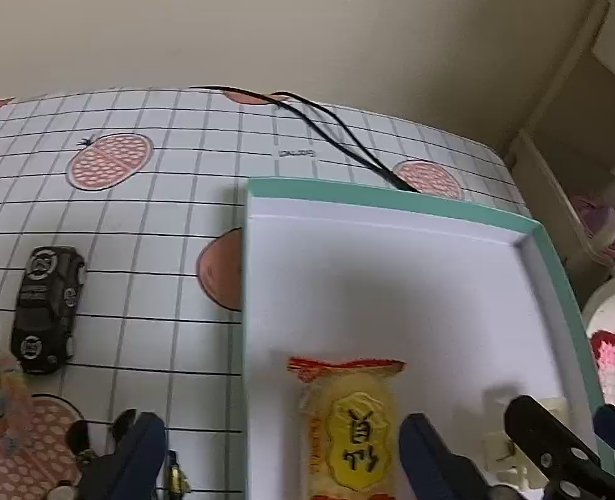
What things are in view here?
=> Toy car, wrapped snack, white tray with green rim, tablecloth, black cables
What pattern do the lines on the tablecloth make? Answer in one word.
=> Grid
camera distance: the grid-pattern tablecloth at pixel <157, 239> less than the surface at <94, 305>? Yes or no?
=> No.
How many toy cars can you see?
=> There is one toy car.
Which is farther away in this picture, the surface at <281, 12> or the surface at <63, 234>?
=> The surface at <281, 12>.
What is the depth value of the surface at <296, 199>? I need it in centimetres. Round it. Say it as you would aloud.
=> Twenty-four centimetres.
